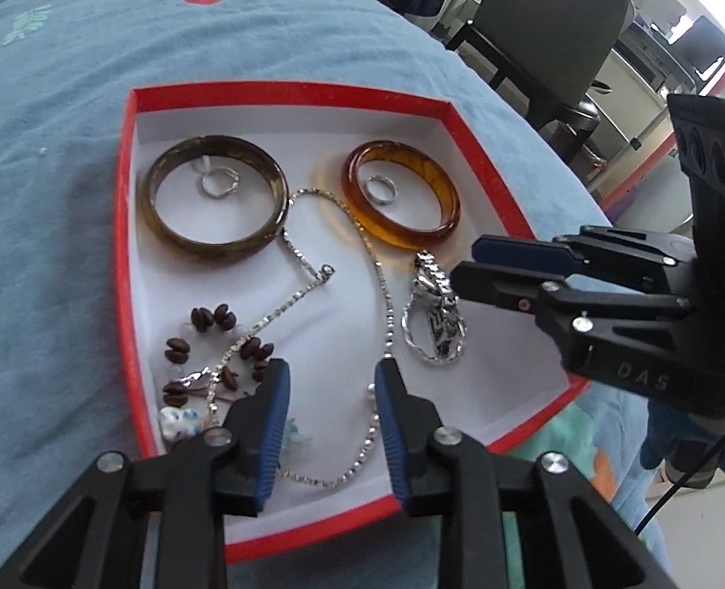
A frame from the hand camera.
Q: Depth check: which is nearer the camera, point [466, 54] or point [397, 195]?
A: Point [397, 195]
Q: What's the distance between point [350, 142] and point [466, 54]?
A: Approx. 70.6 inches
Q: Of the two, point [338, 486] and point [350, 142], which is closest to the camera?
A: Point [338, 486]
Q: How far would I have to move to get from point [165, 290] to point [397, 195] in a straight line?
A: Approx. 5.5 inches
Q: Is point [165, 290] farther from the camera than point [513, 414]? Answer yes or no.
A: No
